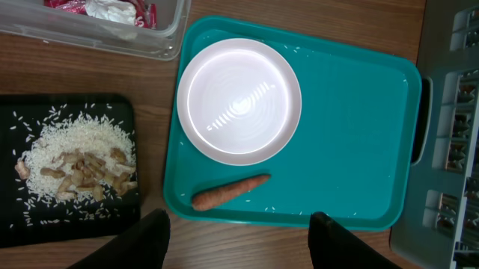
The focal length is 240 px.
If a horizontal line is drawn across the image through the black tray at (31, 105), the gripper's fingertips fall below it.
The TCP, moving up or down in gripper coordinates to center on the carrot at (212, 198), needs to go 16.9 cm down.
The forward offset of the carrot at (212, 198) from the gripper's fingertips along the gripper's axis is 21.0 cm.
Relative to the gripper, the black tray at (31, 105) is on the left.
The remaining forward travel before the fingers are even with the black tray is 23.4 cm.
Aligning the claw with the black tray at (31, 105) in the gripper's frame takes 27.9 cm to the left and 3.4 cm down.
